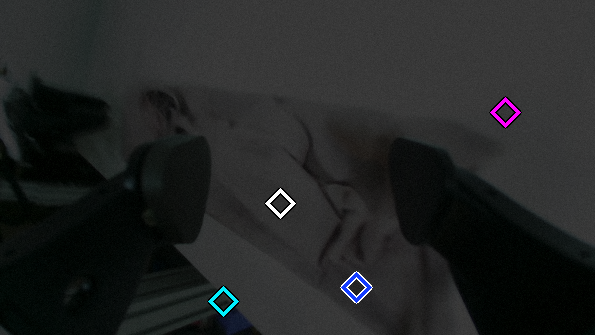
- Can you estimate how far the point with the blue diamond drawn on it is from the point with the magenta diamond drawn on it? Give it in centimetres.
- around 17 cm
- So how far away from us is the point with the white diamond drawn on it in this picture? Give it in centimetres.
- around 27 cm
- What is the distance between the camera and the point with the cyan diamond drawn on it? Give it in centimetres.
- around 42 cm
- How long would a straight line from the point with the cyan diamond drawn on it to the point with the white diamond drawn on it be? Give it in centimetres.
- around 26 cm
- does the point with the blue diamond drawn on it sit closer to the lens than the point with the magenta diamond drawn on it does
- no
